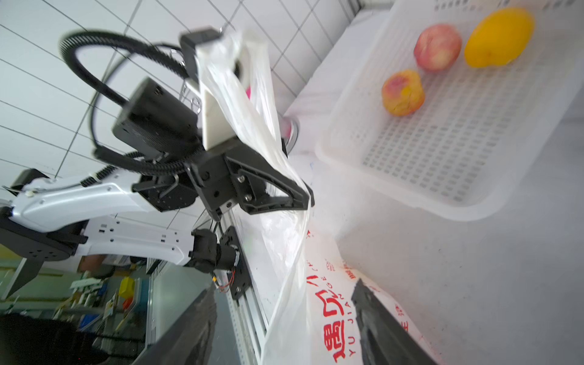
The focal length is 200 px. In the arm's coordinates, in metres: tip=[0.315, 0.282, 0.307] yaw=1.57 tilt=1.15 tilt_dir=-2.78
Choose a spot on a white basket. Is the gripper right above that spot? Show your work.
White basket: pixel (442, 176)
Going straight down, the gripper lands at: (413, 315)
Gap right in the image: about 0.095 m
Gap up in the image: about 0.176 m
Image right, in the arm's axes = (cos(yaw), sin(yaw)) = (cos(1.57), sin(1.57)) = (0.001, 1.000)
Image up, in the arm's axes = (-sin(yaw), cos(yaw)) = (-1.000, 0.001)
Move = gap right * image right + gap up * image up = 0.095 * (0.001, 1.000) + 0.176 * (-1.000, 0.001) = (-0.176, 0.095) m
Target = tip + move = (0.315, 0.282) + (-0.176, 0.095) = (0.139, 0.377) m
Distance to move = sqrt((-0.176)^2 + 0.095^2) = 0.200 m
Lined up (within 0.02 m)? 0.200 >= 0.02, so no
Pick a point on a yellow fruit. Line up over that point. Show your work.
Yellow fruit: pixel (497, 36)
Going straight down, the gripper lands at: (413, 315)
Gap right in the image: about 0.215 m
Gap up in the image: about 0.317 m
Image right, in the arm's axes = (cos(yaw), sin(yaw)) = (cos(1.57), sin(1.57)) = (0.001, 1.000)
Image up, in the arm's axes = (-sin(yaw), cos(yaw)) = (-1.000, 0.001)
Move = gap right * image right + gap up * image up = 0.215 * (0.001, 1.000) + 0.317 * (-1.000, 0.001) = (-0.317, 0.215) m
Target = tip + move = (0.315, 0.282) + (-0.317, 0.215) = (-0.002, 0.497) m
Distance to move = sqrt((-0.317)^2 + 0.215^2) = 0.383 m
Already lined up (within 0.02 m)? 0.383 >= 0.02, so no
